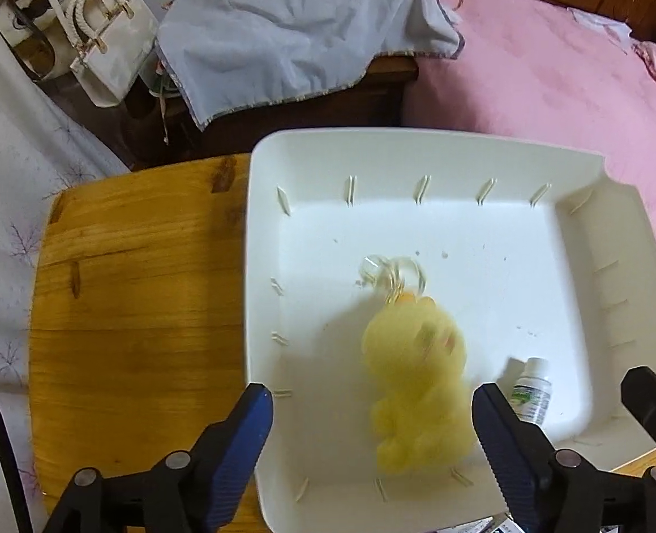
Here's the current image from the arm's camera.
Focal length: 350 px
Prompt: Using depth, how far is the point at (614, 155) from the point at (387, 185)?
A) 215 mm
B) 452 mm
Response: B

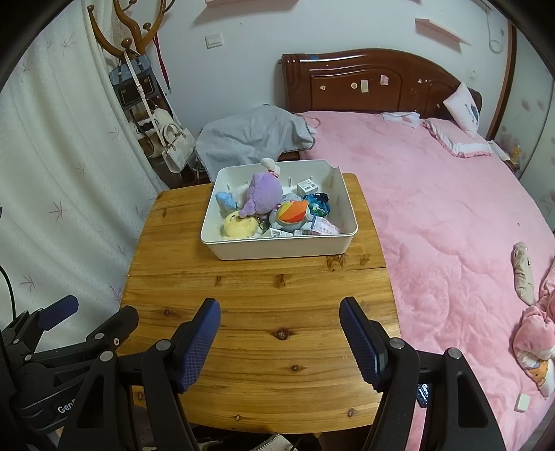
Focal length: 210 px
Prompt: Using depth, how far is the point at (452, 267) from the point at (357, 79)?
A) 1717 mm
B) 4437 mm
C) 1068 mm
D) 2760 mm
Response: C

